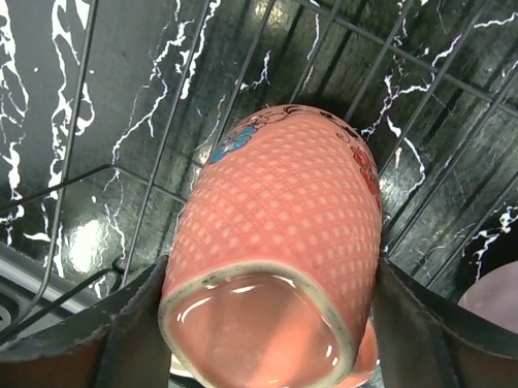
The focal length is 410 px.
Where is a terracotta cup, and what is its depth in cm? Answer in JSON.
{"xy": [265, 304], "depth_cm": 10.5}
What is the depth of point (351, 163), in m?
0.143
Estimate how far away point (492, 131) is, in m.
0.191
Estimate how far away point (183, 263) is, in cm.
11.0
